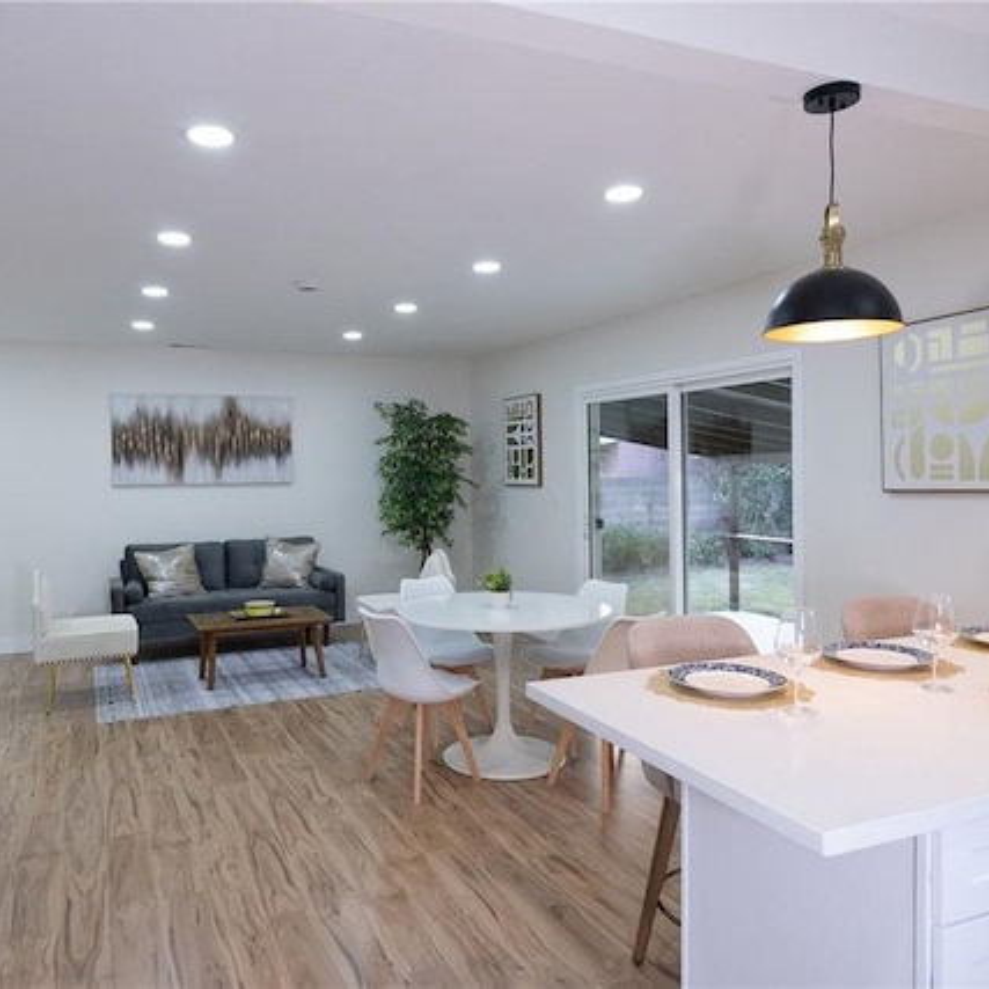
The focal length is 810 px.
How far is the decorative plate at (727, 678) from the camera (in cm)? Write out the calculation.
Edges: (669, 681), (788, 681)
Real span ≈ 28.5 cm
Span in pixels = 788 - 669 = 119 px
Depth = focal length * real span / span in pixels = 810 * 28.5 / 119 = 194.0 cm
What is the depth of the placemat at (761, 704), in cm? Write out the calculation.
Edges: (645, 685), (811, 701)
Real span ≈ 37.2 cm
Span in pixels = sqrt((811 - 645)^2 + (701 - 685)^2) = 167 px
Depth = focal length * real span / span in pixels = 810 * 37.2 / 167 = 180.4 cm
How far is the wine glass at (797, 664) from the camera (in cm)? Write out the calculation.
Edges: (798, 606), (798, 718)
Real span ≈ 24.4 cm
Span in pixels = 718 - 606 = 112 px
Depth = focal length * real span / span in pixels = 810 * 24.4 / 112 = 176.5 cm
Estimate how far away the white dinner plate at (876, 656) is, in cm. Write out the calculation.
Edges: (822, 654), (931, 659)
Real span ≈ 29.0 cm
Span in pixels = sqrt((931 - 822)^2 + (659 - 654)^2) = 109 px
Depth = focal length * real span / span in pixels = 810 * 29.0 / 109 = 215.5 cm
